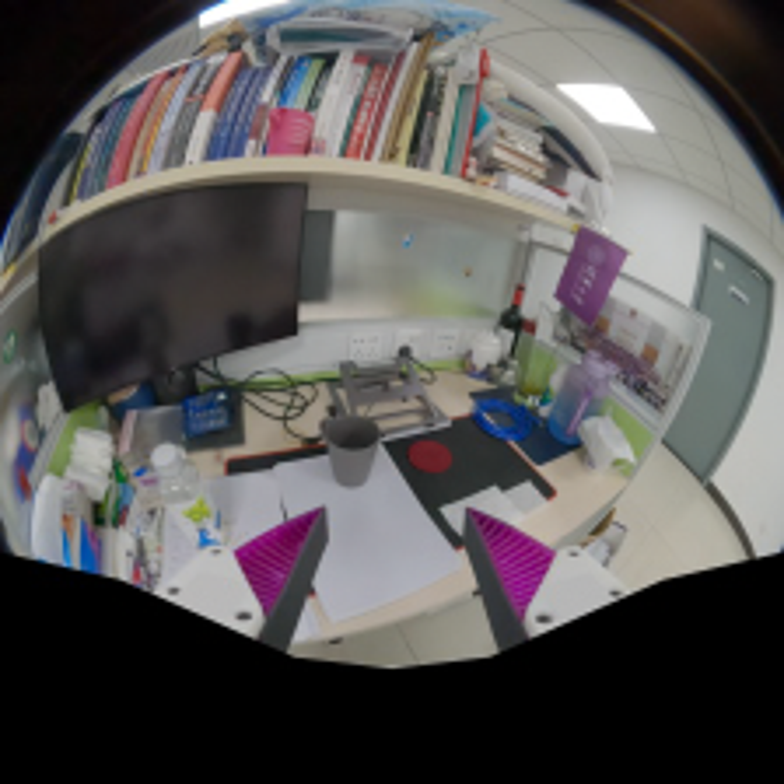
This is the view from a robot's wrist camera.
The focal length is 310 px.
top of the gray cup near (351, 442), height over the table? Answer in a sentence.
Its top is 0.107 m up.
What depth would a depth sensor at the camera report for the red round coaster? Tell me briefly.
0.580 m or so.
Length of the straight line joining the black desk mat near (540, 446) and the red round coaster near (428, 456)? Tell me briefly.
About 0.279 m apart.
